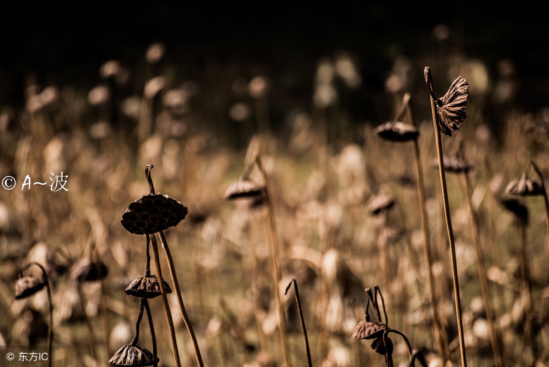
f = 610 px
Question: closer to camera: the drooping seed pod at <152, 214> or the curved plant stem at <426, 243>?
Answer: The drooping seed pod

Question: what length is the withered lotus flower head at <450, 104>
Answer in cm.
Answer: About 10.2 centimetres

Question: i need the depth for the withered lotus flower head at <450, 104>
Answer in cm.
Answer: About 85.4 centimetres

